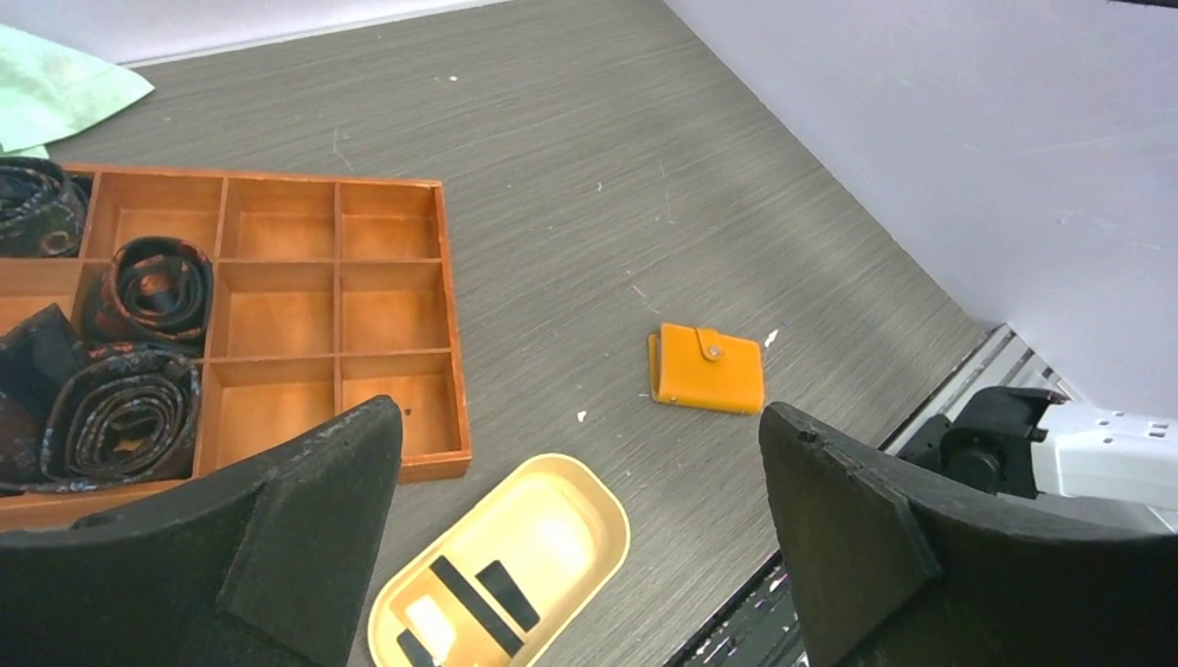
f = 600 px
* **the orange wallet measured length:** 0.11 m
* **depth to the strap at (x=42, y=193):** 0.41 m
